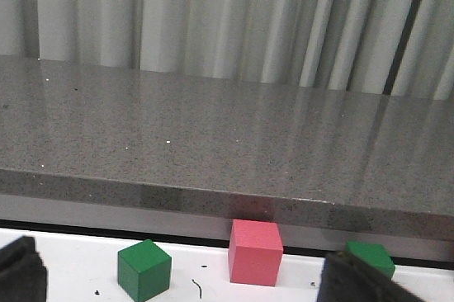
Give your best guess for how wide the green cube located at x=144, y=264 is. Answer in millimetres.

Roughly 74 millimetres.

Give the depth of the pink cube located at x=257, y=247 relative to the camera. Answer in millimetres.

Roughly 500 millimetres.

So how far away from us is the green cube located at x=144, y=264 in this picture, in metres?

The camera is 0.471 metres from the green cube located at x=144, y=264.

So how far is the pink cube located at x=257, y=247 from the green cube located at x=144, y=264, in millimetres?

My estimate is 139 millimetres.

